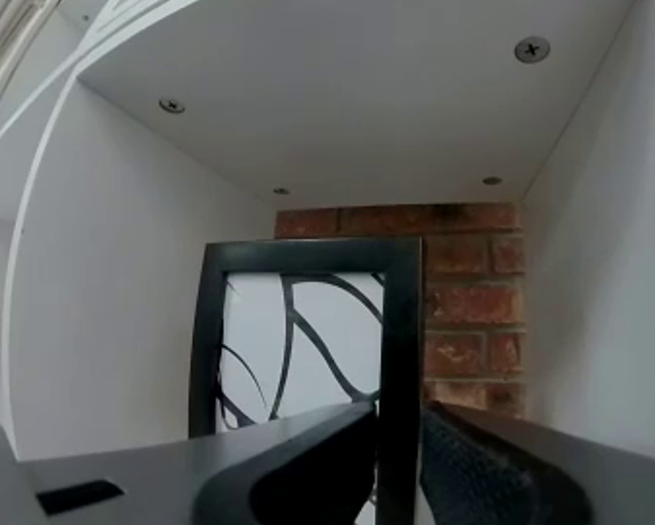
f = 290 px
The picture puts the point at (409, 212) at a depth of 0.359 m.
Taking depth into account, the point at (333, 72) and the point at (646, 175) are 0.136 m apart.
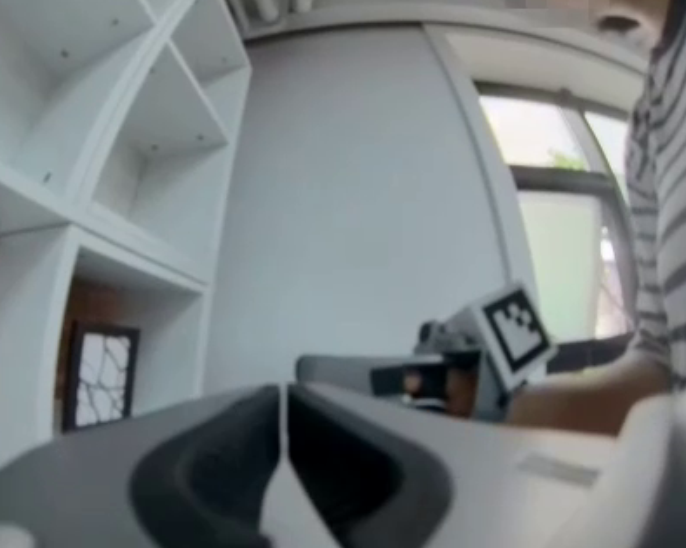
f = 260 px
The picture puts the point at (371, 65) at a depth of 1.057 m.
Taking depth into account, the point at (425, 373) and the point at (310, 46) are 1.605 m apart.
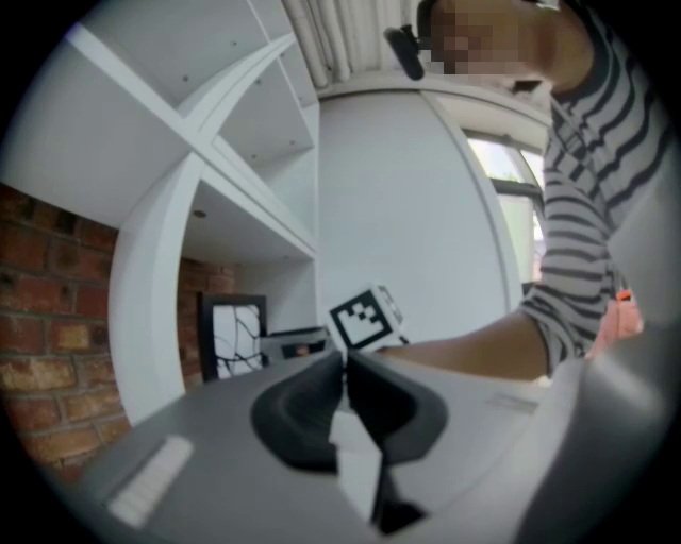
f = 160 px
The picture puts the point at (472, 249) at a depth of 0.608 m.
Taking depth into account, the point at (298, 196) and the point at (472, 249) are 0.746 m apart.
